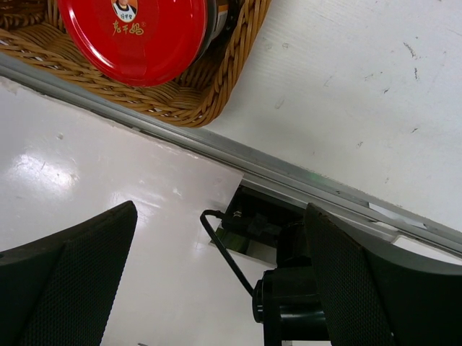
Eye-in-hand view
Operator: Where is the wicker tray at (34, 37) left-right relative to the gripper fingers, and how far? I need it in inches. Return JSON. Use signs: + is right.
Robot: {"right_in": -6.2}
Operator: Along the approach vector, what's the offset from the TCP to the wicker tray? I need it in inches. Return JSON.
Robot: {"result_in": 6.1}
